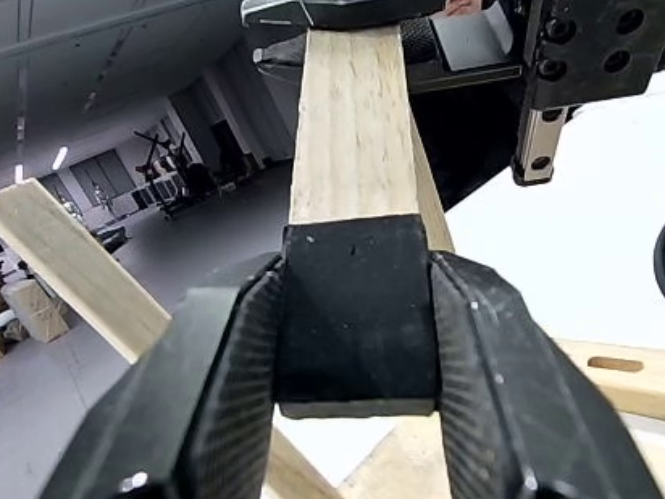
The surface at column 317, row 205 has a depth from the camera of 9.9 cm.
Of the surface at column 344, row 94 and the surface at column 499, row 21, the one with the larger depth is the surface at column 499, row 21.
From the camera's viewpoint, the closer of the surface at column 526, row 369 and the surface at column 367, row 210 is the surface at column 526, row 369.
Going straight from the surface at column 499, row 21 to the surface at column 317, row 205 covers 9.4 cm.
